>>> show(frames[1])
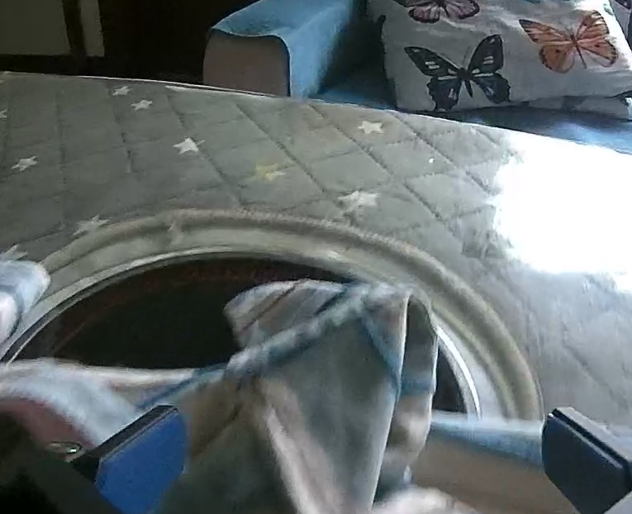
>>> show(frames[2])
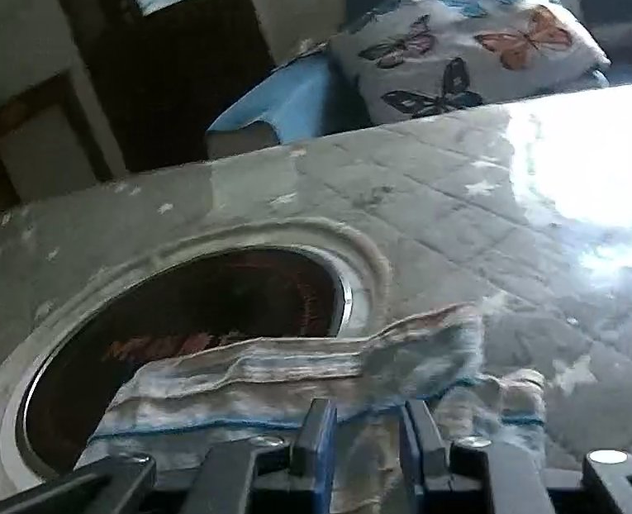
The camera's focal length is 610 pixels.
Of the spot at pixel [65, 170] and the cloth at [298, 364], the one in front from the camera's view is the cloth at [298, 364].
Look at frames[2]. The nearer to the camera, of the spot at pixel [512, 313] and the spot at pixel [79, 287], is the spot at pixel [512, 313].
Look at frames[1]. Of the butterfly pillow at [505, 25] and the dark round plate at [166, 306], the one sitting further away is the butterfly pillow.
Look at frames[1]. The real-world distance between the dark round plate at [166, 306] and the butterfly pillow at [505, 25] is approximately 1219 mm.
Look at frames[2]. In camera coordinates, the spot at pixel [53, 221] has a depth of 735 mm.
